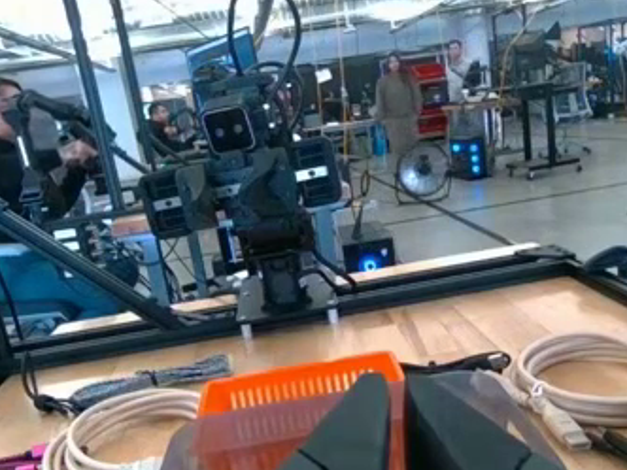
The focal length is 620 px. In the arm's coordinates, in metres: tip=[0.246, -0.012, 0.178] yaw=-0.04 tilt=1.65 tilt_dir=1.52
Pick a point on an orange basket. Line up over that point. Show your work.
Orange basket: at (250, 433)
Spot straight below the gripper: below the image
Offset right in the image ≈ -0.089 m
Offset up in the image ≈ 0.240 m
Image right, in the arm's axes = (cos(yaw), sin(yaw)) = (cos(-0.04), sin(-0.04)) = (0.999, -0.040)
Image up, in the arm's axes = (-sin(yaw), cos(yaw)) = (0.040, 0.999)
Move = offset right × image right + offset up × image up = -0.089 × (0.999, -0.040) + 0.240 × (0.040, 0.999) = (-0.079, 0.243) m
Goal = tip + move = (0.246, -0.012) + (-0.079, 0.243) = (0.167, 0.231) m
Distance to move = √((-0.079)² + 0.243²) = 0.256 m
Already lined up (within 0.02 m)? 0.256 ≥ 0.02, so no
